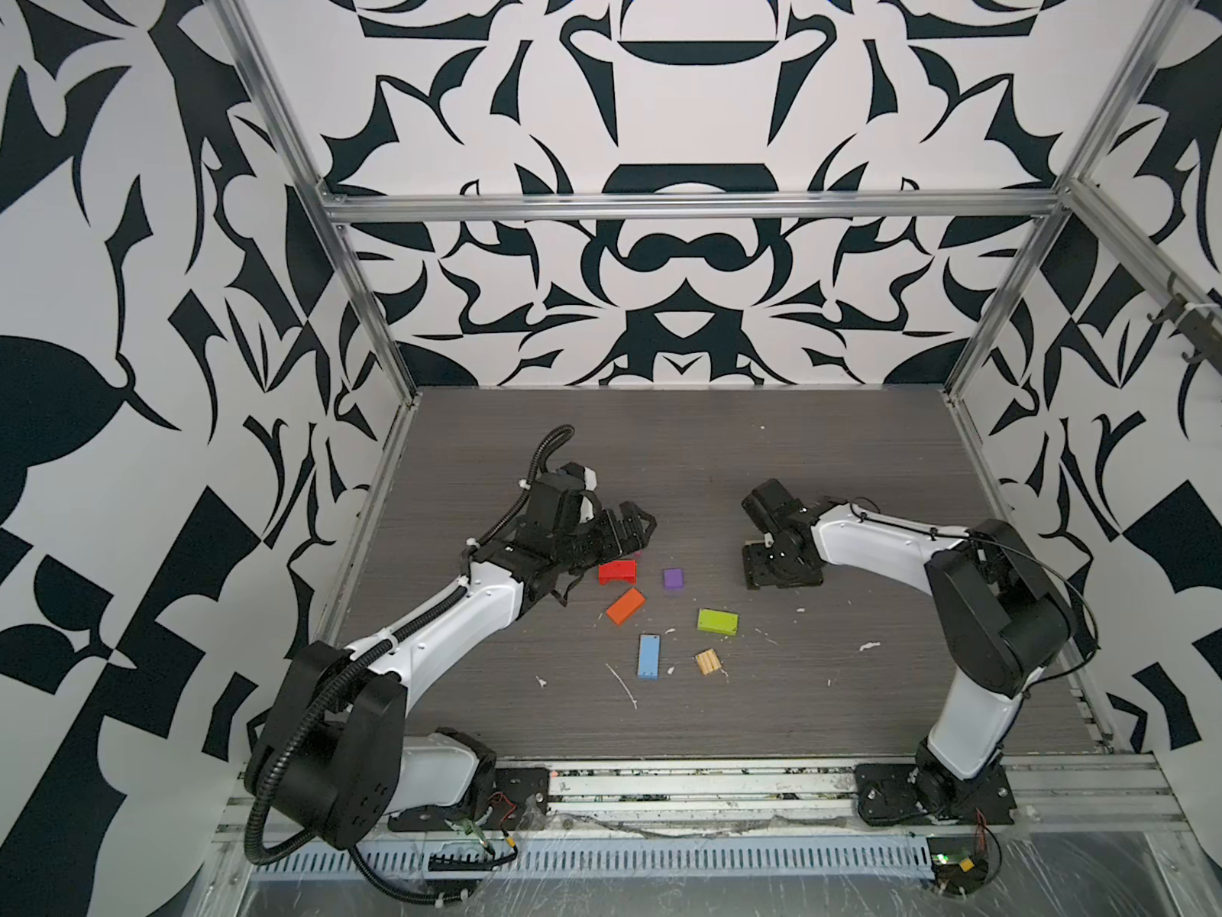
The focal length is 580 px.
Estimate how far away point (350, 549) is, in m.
1.055
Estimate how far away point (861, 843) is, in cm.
72.6
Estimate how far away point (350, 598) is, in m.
0.965
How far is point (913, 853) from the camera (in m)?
0.717
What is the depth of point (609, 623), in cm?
90.0
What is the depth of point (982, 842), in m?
0.719
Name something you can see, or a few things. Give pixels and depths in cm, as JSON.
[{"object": "red rectangular block", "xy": [624, 569], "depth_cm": 93.7}, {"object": "lime green block", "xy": [710, 620], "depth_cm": 90.1}, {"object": "orange rectangular block", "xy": [631, 601], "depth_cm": 92.7}, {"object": "small natural wood block", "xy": [708, 660], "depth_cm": 86.0}, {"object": "aluminium base rail", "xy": [635, 801], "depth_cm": 76.2}, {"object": "white slotted cable duct", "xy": [857, 853], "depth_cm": 71.9}]
